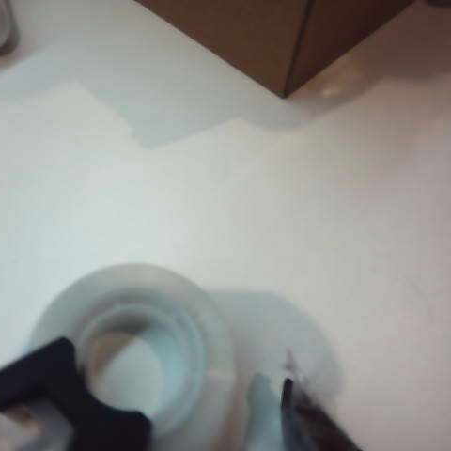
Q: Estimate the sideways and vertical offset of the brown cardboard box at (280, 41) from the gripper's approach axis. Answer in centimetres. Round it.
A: 5 centimetres right and 6 centimetres up.
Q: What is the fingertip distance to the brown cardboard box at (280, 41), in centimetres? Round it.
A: 12 centimetres.
